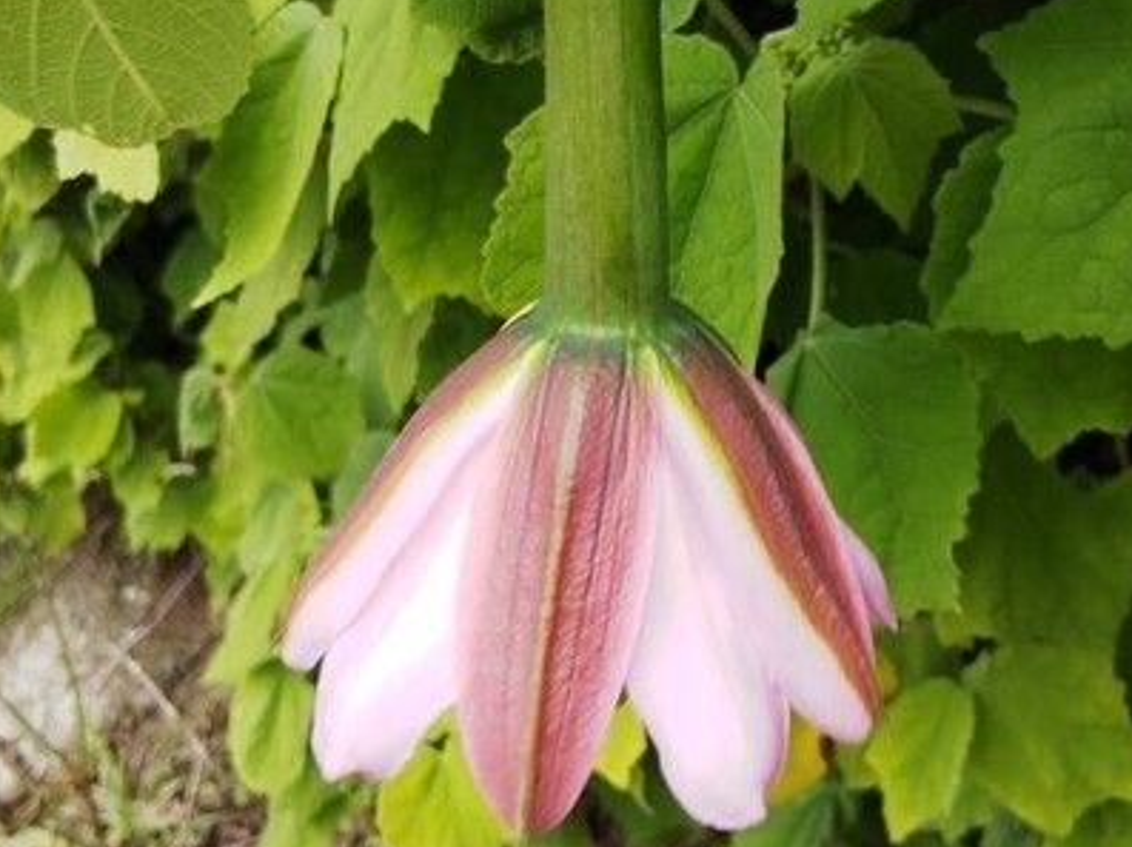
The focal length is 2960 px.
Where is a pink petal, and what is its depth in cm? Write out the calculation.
Location: (557, 577)
Opposite edges: (517, 822), (603, 337)
Size in pixels = √((603 − 517)² + (822 − 337)²) = 493 px
True size ≈ 4.9 cm
Depth = focal length × true size / size in pixels = 2960 × 4.9 / 493 = 29.4 cm
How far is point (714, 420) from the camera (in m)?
0.299
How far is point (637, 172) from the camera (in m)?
0.289
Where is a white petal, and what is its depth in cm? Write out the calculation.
Location: (702, 683)
Opposite edges: (660, 466), (737, 828)
Size in pixels = √((737 − 660)² + (828 − 466)²) = 370 px
True size ≈ 3.7 cm
Depth = focal length × true size / size in pixels = 2960 × 3.7 / 370 = 29.6 cm
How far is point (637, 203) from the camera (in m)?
0.292
